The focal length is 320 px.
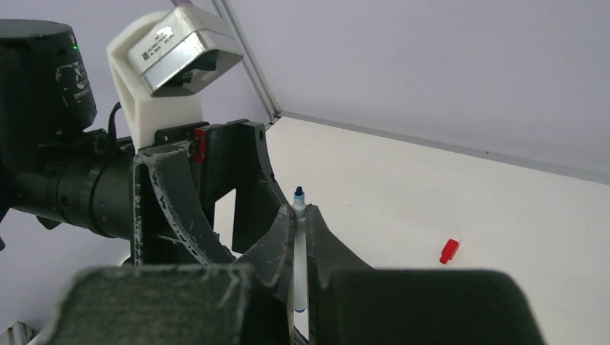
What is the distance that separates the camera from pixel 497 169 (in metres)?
0.49

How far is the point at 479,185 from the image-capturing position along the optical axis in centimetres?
47.7

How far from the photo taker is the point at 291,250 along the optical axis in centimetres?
9.4

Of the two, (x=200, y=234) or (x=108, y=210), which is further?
(x=108, y=210)

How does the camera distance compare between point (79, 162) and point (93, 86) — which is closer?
point (79, 162)

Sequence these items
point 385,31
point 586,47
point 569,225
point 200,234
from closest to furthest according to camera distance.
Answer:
1. point 200,234
2. point 586,47
3. point 569,225
4. point 385,31

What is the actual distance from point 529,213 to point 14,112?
0.53 m

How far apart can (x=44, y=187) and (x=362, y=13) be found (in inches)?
19.19

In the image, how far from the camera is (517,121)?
0.46m

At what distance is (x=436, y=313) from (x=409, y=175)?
0.53 meters

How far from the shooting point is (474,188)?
18.74 inches

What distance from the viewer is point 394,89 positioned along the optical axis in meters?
0.57

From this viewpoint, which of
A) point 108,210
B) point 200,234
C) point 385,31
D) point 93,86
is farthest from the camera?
point 93,86

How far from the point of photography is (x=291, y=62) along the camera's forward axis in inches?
27.74

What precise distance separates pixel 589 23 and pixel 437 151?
25.9 centimetres

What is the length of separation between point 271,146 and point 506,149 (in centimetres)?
47.2

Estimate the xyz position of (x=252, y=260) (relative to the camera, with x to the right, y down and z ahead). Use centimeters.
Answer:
(-1.4, 2.3, 8.3)

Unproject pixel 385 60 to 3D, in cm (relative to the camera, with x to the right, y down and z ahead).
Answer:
(13.8, -19.2, 53.8)

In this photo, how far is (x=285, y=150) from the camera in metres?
0.72

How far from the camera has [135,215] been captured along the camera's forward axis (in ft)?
0.49

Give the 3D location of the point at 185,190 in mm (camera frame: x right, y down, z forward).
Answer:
(-57, 9, 150)

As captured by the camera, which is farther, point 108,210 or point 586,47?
point 586,47

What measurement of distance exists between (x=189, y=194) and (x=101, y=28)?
60.1 centimetres
